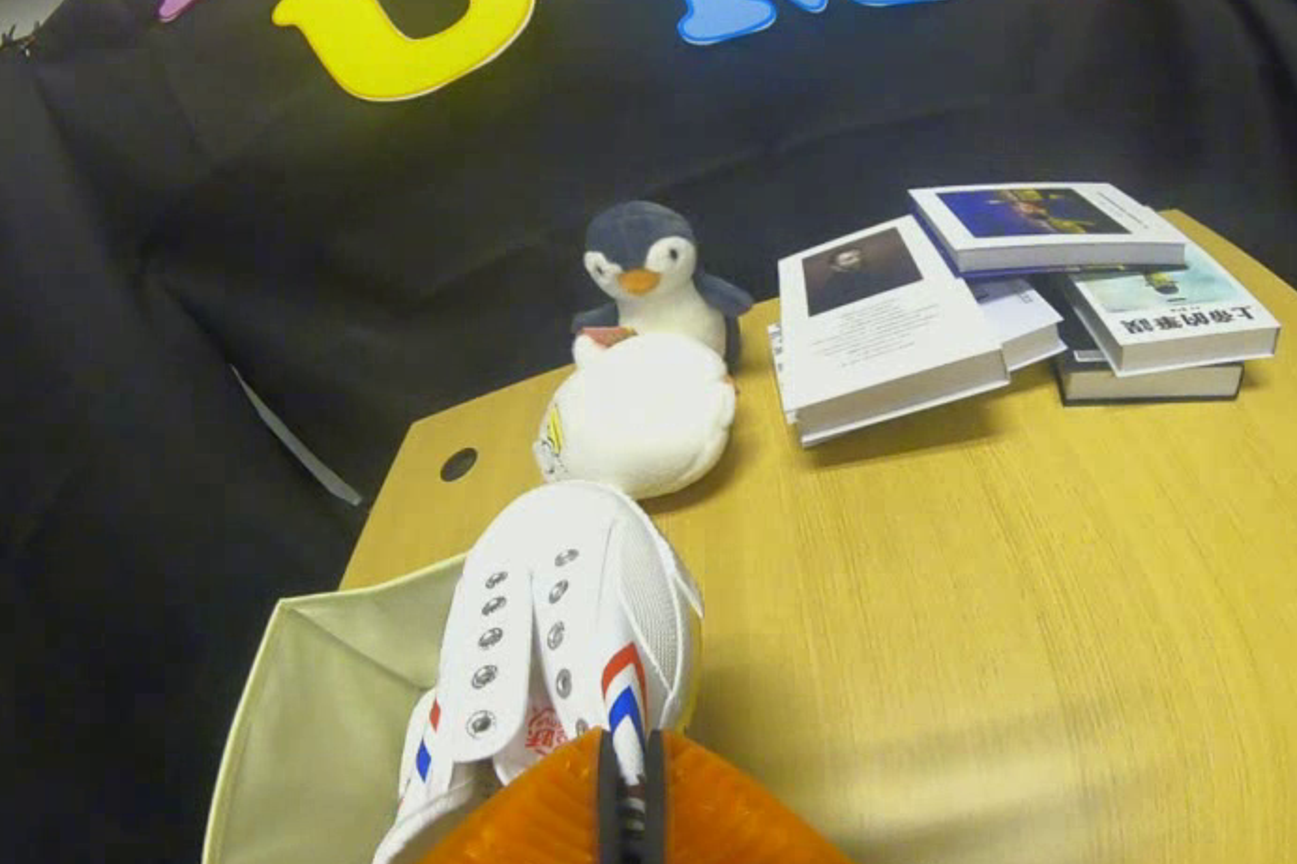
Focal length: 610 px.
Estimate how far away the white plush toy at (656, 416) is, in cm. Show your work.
Physical span ≈ 15.1 cm
Opposite edges: (551, 396), (728, 431)
Span in pixels = √((728 − 551)² + (431 − 396)²) = 180 px
Distance = focal length × physical span ÷ span in pixels = 610 × 15.1 ÷ 180 = 51.2 cm
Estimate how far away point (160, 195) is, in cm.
62.3
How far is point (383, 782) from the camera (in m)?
0.385
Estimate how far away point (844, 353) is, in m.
0.440
